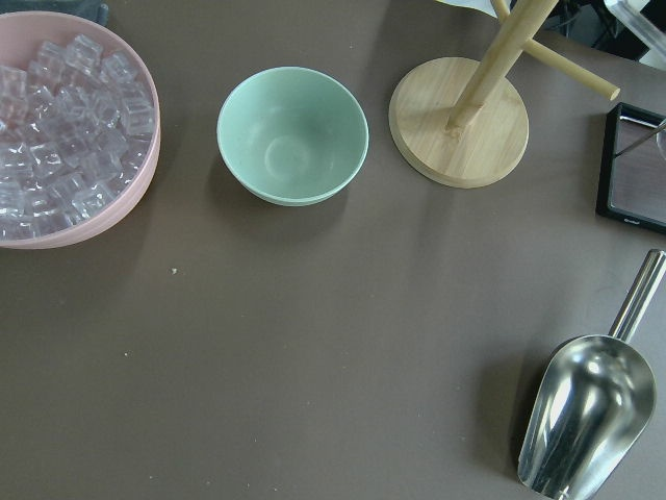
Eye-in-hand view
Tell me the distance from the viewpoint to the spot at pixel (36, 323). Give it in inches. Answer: About 16.2 inches from the camera.
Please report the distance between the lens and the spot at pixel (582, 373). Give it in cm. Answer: About 42.9 centimeters.
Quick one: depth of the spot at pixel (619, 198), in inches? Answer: 19.7 inches from the camera.
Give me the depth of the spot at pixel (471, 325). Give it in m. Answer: Somewhere near 0.454 meters.
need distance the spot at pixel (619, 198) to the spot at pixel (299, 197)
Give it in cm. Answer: That's roughly 33.6 centimeters.
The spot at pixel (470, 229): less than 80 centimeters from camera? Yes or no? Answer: yes
